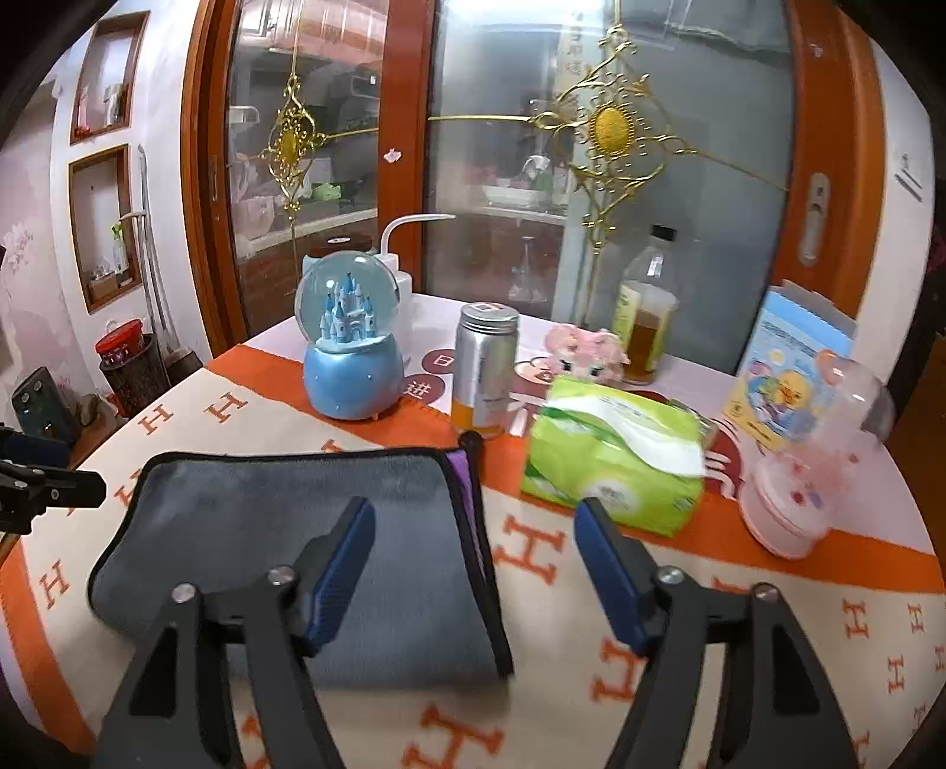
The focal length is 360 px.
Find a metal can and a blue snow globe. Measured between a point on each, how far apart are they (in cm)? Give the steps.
Metal can: at (488, 332), depth ~ 28.0 cm
Blue snow globe: at (346, 294), depth ~ 29.5 cm
Difference across the image ~ 13.0 cm
Depth difference = 29.5 - 28.0 = 1.5 cm
Distance = sqrt(difference across the image**2 + depth difference**2) = sqrt(13.0**2 + 1.5**2) = 13.1 cm
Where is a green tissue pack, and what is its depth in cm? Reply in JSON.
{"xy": [625, 449], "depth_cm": 23.2}
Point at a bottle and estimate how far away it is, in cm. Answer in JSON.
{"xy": [648, 292], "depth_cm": 36.7}
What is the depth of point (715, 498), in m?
0.278
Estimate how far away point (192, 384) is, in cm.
37.0
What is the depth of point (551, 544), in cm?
24.2
